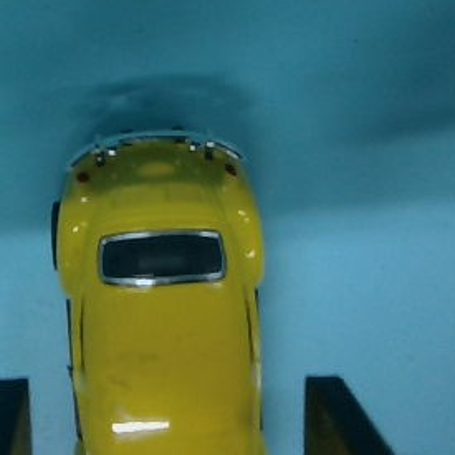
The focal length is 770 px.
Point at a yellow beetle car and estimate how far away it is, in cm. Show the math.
Position in the image: (156, 222)
Opposite edges: (69, 339), (258, 332)
Span in pixels = √((258 − 69)² + (339 − 332)²) = 189 px
True span ≈ 4.0 cm
Distance from the camera = focal length × true span / span in pixels = 770 × 4.0 / 189 = 16.3 cm
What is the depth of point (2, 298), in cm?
19.4
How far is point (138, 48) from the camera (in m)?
0.181
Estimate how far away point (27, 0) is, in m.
0.180
